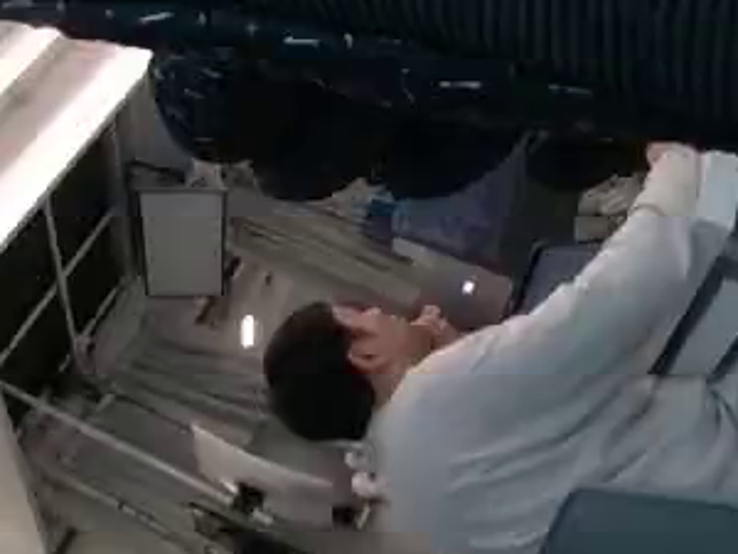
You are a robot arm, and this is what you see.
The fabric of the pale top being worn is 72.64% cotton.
Input: When you look at this photo, can you tell me which of the two, the spot at 549,385 or the spot at 301,333, is positioned farther away from the camera that took it?
Output: The spot at 301,333.
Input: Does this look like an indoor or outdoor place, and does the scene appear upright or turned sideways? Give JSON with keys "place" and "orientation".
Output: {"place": "indoor", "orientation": "turned sideways"}
Input: How far is the spot at 15,161 from me, looking through this camera?
Output: 11.2 ft.
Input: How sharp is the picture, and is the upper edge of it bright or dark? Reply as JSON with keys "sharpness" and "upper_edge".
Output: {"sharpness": "blurry", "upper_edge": "dark"}
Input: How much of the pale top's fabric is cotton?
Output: 72.64%
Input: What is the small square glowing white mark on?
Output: a grey, laptop-like panel
